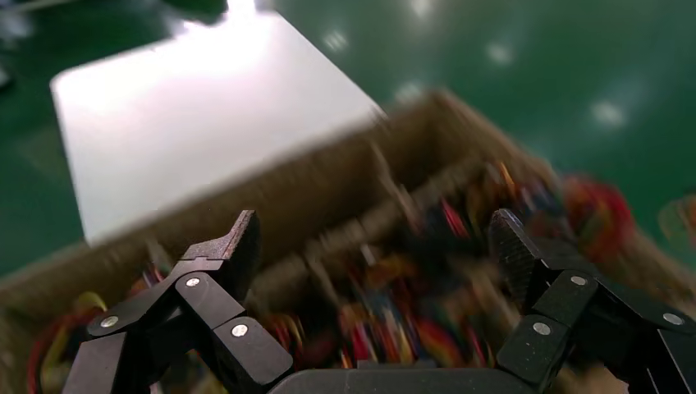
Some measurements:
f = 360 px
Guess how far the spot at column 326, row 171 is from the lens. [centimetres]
32.4 centimetres.
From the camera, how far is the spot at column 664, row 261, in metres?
0.238 metres.
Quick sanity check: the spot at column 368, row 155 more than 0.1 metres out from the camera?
Yes.
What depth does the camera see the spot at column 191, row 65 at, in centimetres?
83.1 centimetres.
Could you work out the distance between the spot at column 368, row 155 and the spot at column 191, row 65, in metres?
0.685 metres.
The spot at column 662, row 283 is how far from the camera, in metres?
0.239 metres.
